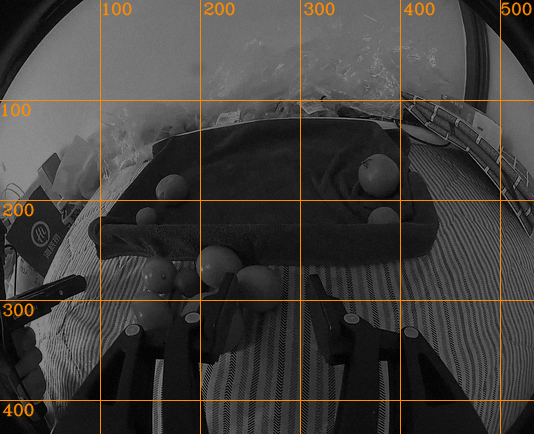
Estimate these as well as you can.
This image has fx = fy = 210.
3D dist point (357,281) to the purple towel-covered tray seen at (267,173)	15.6 cm
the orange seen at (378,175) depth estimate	16.3 cm
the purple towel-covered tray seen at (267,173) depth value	23.5 cm
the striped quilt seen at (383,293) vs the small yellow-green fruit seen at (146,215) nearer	the striped quilt
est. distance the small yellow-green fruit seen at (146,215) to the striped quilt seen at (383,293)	23.8 cm
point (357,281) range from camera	13.9 cm
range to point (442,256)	13.4 cm
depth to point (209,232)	14.6 cm
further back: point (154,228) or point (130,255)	point (130,255)
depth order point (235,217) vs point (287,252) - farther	point (235,217)
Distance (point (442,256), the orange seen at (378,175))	9.6 cm
